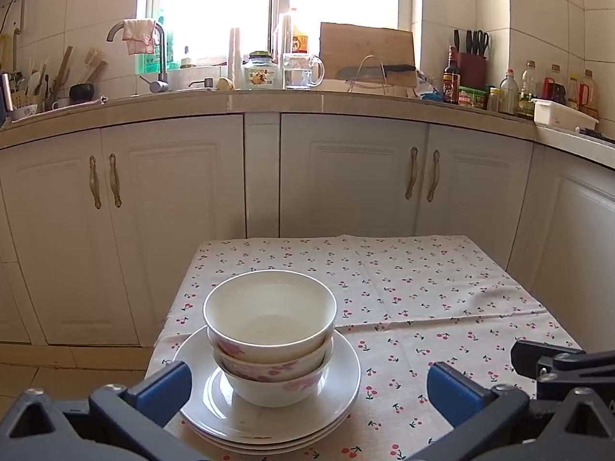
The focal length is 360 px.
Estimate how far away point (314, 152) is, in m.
0.865
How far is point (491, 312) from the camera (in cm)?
49.6
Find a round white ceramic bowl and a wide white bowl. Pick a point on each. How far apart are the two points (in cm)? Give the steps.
Round white ceramic bowl: pixel (269, 317), depth ≈ 33.7 cm
Wide white bowl: pixel (285, 392), depth ≈ 29.2 cm
Gap in the image plane ≈ 6.1 cm
Depth gap = 33.7 − 29.2 = 4.5 cm
Distance = √(gap in the image plane² + depth gap²) = √(6.1² + 4.5²) = 7.6 cm
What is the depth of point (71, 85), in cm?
102.9
